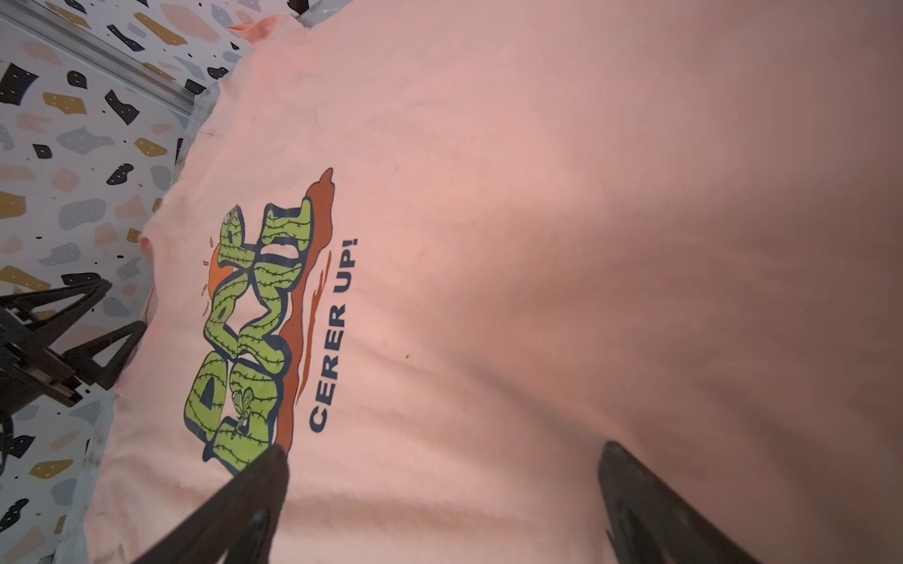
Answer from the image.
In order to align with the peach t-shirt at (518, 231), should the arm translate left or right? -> right
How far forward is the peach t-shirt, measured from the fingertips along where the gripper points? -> about 6.3 centimetres
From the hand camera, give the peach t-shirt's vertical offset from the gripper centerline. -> up: 4.5 centimetres
